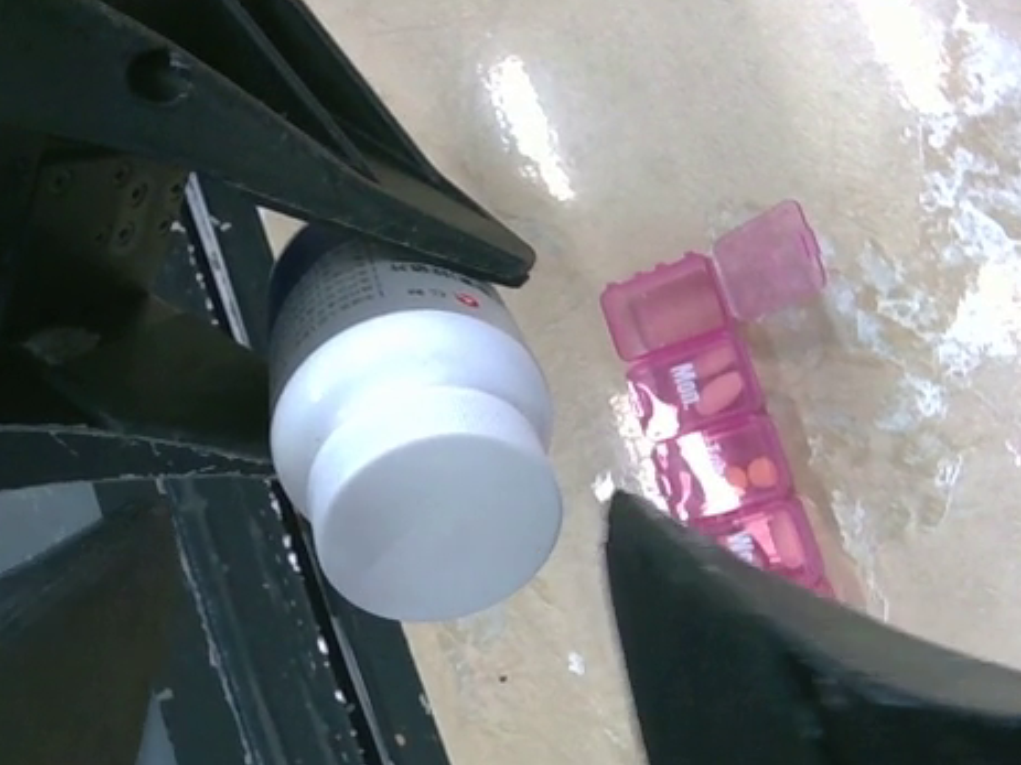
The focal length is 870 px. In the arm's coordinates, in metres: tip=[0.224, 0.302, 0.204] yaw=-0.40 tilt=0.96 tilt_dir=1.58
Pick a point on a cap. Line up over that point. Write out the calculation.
Cap: at (435, 505)
Spot straight below the gripper: (390, 512)
Offset right in the image: about 0.016 m
Offset up in the image: about 0.003 m
Image right, in the arm's axes = (cos(yaw), sin(yaw)) = (cos(-0.40), sin(-0.40)) = (0.921, -0.389)
Image up, in the arm's axes = (-sin(yaw), cos(yaw)) = (0.389, 0.921)
Move = offset right * image right + offset up * image up = 0.016 * (0.921, -0.389) + 0.003 * (0.389, 0.921) = (0.016, -0.003) m
New position = tip + move = (0.224, 0.302) + (0.016, -0.003) = (0.240, 0.299) m
Distance to move = sqrt(0.016^2 + (-0.003)^2) = 0.016 m
Lined up to begin with (within 0.02 m)? 0.016 < 0.02, so yes
